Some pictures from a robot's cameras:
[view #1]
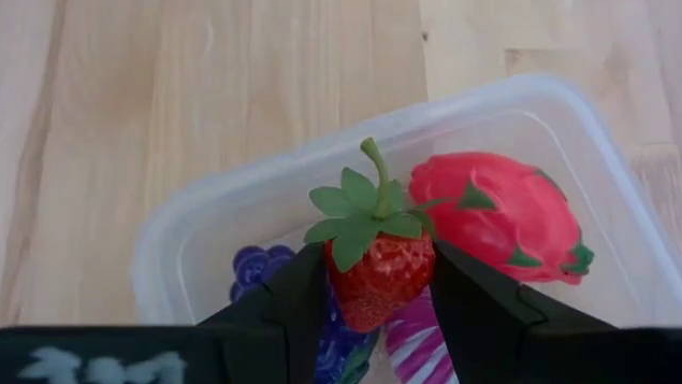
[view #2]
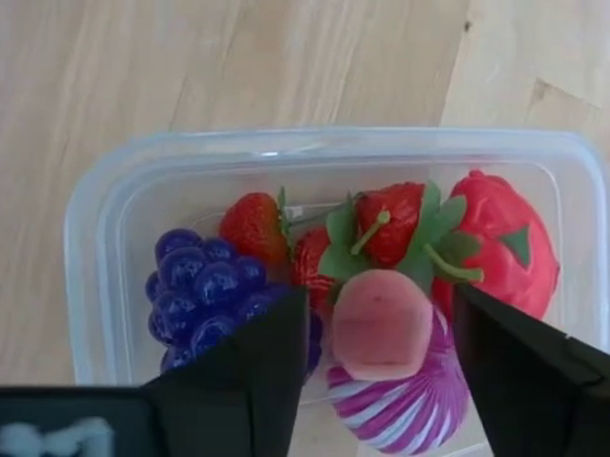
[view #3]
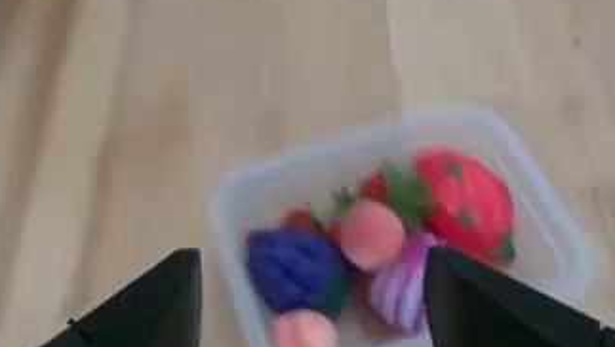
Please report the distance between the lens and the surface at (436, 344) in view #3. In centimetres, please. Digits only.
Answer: 10.1
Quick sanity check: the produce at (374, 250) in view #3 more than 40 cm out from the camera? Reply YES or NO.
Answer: NO
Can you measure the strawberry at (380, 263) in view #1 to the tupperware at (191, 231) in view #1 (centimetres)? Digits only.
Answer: 10.9
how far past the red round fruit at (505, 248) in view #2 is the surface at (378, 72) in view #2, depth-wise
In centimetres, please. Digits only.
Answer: 3.4
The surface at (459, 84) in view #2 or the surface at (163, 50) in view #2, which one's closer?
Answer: surface at (163, 50) in view #2
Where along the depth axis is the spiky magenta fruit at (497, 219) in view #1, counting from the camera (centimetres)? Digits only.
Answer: 12.2
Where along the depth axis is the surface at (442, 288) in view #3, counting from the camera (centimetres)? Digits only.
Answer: 9.9
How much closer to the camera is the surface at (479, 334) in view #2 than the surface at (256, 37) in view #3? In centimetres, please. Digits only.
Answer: 35.7
